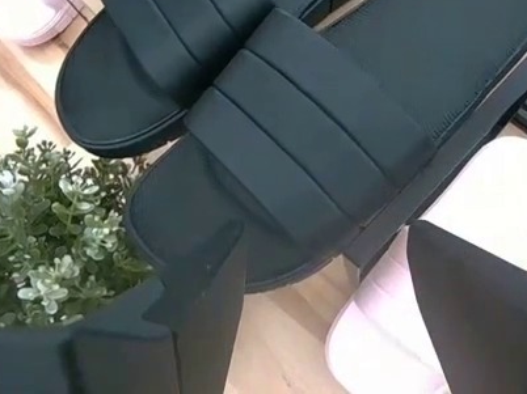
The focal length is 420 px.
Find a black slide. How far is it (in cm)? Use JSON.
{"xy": [327, 117], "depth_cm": 19.6}
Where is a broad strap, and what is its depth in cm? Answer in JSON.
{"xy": [186, 1], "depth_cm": 23.0}
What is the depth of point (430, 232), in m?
0.096
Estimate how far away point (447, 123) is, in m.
0.219
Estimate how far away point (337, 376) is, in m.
0.318
